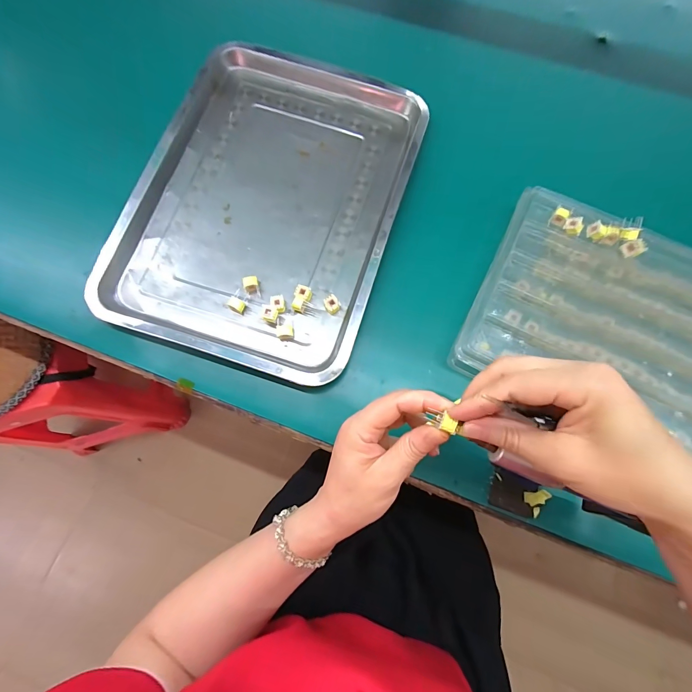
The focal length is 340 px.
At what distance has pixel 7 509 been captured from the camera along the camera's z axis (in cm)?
132.3

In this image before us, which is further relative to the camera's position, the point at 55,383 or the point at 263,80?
the point at 55,383

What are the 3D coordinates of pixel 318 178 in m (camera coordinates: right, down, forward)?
(-0.035, -0.208, 0.421)

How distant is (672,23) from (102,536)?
1.557m

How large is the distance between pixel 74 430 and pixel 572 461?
50.14 inches

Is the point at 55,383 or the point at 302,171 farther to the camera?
the point at 55,383

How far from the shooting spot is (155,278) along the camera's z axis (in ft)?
1.263

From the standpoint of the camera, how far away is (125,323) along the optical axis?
356 mm

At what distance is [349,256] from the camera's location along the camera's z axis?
390mm

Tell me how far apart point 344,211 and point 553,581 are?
1.169m

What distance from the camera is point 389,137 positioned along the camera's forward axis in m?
0.428

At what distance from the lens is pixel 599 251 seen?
0.366 metres

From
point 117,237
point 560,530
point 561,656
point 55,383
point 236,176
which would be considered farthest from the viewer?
point 561,656

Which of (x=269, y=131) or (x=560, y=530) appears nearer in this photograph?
(x=560, y=530)

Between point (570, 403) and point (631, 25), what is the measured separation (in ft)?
1.960

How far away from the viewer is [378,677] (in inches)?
9.04

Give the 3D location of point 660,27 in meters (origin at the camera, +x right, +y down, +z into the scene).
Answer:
(0.423, -0.428, 0.457)

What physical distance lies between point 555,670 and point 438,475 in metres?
1.066

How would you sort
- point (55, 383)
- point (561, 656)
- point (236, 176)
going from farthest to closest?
point (561, 656)
point (55, 383)
point (236, 176)

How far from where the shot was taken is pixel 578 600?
0.922 metres

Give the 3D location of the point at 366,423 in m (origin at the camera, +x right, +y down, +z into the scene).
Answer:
(0.015, 0.056, 0.247)

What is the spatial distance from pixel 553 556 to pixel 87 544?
1318mm

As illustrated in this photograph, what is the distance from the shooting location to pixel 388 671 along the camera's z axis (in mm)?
236
